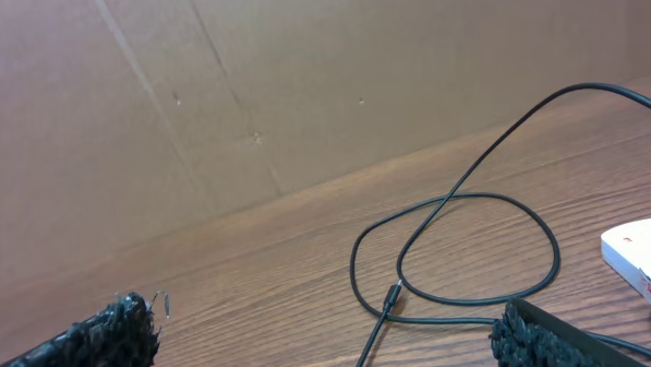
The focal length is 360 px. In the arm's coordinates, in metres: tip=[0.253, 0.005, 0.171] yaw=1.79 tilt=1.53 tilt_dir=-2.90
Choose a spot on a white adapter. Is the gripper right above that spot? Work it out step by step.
White adapter: at (643, 243)
Where the gripper would land: below the picture
Gap right in the picture: about 0.192 m
Gap up in the picture: about 0.153 m
Picture right, in the arm's axes = (cos(yaw), sin(yaw)) = (cos(1.79), sin(1.79)) = (-0.217, 0.976)
Picture up, in the arm's axes = (-sin(yaw), cos(yaw)) = (-0.976, -0.217)
Move = gap right * picture right + gap up * picture up = 0.192 * (-0.217, 0.976) + 0.153 * (-0.976, -0.217) = (-0.191, 0.154) m
New position = tip + move = (0.253, 0.005) + (-0.191, 0.154) = (0.062, 0.159) m
Length of the move = sqrt((-0.191)^2 + 0.154^2) = 0.245 m
Lined up (within 0.02 m)? 0.245 >= 0.02, so no
